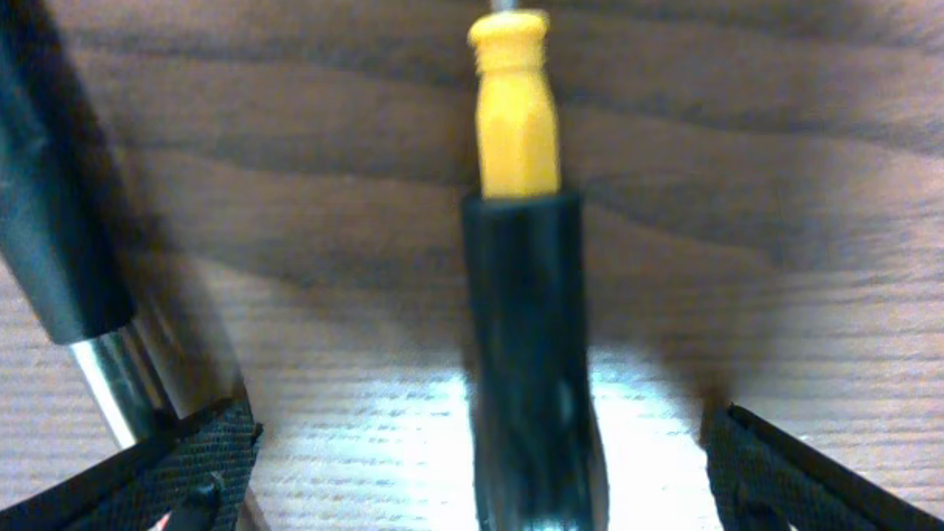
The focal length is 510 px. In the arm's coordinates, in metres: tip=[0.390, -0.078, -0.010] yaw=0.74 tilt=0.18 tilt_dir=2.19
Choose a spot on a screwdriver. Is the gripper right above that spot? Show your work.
Screwdriver: pixel (542, 489)
Where the gripper would land: (477, 430)
Offset right in the picture ≈ 0.010 m
Offset up in the picture ≈ 0.002 m
Picture right, in the arm's axes = (cos(yaw), sin(yaw)) = (cos(0.74), sin(0.74)) = (0.738, 0.674)
Picture up, in the arm's axes = (-sin(yaw), cos(yaw)) = (-0.674, 0.738)
Move = offset right × picture right + offset up × picture up = 0.010 × (0.738, 0.674) + 0.002 × (-0.674, 0.738) = (0.006, 0.008) m
Target = tip + move = (0.390, -0.078) + (0.006, 0.008) = (0.396, -0.070) m
Distance to move = √(0.006² + 0.008²) = 0.010 m
Lined up (within 0.02 m)? 0.010 < 0.02, so yes
